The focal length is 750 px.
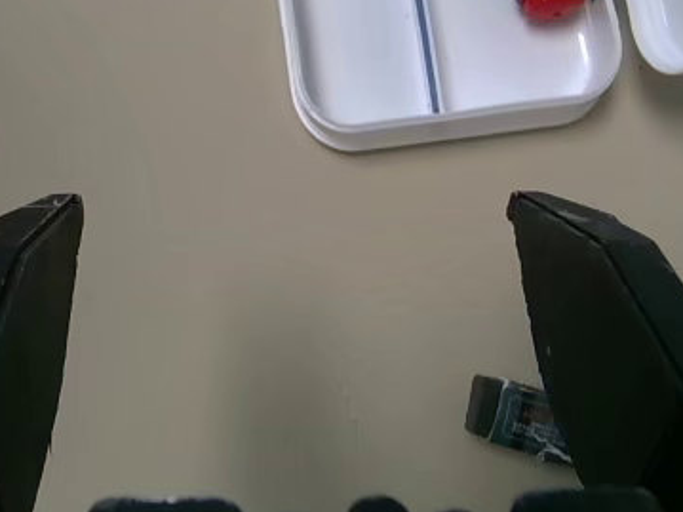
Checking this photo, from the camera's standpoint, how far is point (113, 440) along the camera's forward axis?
0.200 meters

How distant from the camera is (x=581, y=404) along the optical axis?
106mm

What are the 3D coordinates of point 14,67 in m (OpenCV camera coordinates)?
(-0.098, -0.056, 0.211)

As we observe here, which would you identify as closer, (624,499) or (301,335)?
(624,499)

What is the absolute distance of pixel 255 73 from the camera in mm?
212

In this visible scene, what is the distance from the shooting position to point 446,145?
0.211 metres

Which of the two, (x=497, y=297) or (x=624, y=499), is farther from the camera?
(x=497, y=297)

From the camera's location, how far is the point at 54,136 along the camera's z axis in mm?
209

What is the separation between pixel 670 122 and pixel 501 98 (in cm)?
4.6

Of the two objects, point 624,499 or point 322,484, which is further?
point 322,484

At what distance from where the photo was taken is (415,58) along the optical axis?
20.9 centimetres

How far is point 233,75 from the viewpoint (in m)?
0.212

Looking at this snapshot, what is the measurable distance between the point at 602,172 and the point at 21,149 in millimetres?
163

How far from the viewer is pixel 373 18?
0.689 ft

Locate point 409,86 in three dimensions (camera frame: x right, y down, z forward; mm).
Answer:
(19, -47, 208)

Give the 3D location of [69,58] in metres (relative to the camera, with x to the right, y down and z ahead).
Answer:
(-0.081, -0.059, 0.211)

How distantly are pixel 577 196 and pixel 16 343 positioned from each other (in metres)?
0.160

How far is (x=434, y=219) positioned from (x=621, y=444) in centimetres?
11.7

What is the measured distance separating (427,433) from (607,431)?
0.106 m

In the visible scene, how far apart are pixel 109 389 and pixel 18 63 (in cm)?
10.0

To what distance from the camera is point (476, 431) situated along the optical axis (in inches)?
7.75
